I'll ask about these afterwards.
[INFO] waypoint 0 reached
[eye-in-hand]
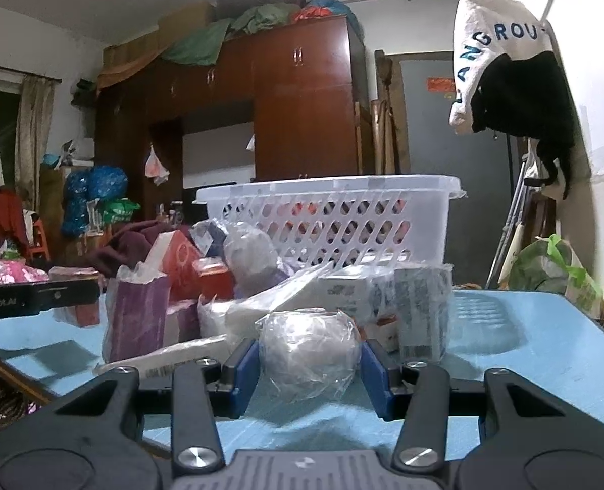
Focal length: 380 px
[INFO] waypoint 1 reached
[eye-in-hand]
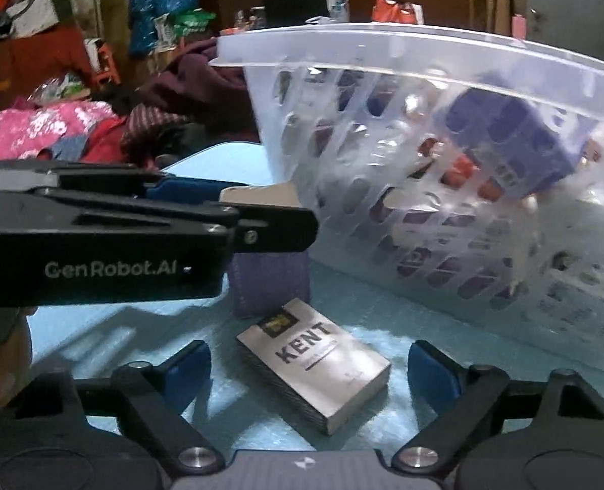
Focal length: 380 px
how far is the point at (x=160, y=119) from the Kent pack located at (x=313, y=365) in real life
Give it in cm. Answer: 93 centimeters
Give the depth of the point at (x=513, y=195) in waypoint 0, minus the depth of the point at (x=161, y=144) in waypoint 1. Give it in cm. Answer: 157 centimeters
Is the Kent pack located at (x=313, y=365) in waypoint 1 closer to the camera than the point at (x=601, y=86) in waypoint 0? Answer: yep
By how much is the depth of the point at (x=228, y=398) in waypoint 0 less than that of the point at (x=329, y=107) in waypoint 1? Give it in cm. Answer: 6 centimeters
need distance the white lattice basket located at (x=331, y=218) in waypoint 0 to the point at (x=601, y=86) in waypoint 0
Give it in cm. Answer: 106 centimeters
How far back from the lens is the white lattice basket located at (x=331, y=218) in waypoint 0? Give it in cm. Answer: 35 centimeters
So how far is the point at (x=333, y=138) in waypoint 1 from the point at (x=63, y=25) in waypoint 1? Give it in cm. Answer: 346 centimeters
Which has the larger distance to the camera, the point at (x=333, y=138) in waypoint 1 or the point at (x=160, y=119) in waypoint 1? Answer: the point at (x=160, y=119) in waypoint 1
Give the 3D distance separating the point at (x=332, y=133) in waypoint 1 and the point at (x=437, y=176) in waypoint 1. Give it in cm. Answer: 5 centimeters
